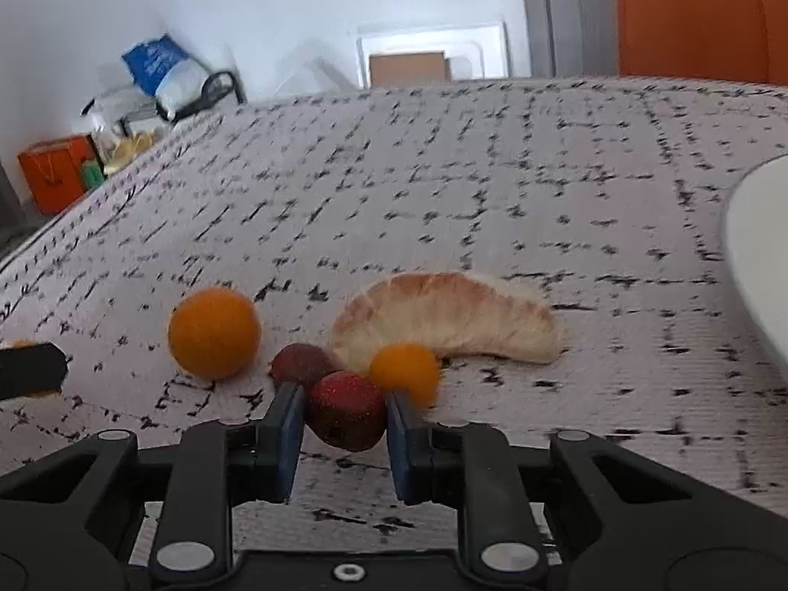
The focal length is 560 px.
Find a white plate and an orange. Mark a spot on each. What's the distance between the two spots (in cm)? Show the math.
White plate: at (787, 219), depth ≈ 18.3 cm
Orange: at (212, 326), depth ≈ 20.5 cm
Offset across the image ≈ 24.5 cm
Depth offset = 20.5 − 18.3 = 2.2 cm
Total distance = √(offset across the image² + depth offset²) = √(24.5² + 2.2²) = 24.6 cm
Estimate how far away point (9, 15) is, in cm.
190.2
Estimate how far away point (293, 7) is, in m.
1.645
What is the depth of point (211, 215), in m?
0.335
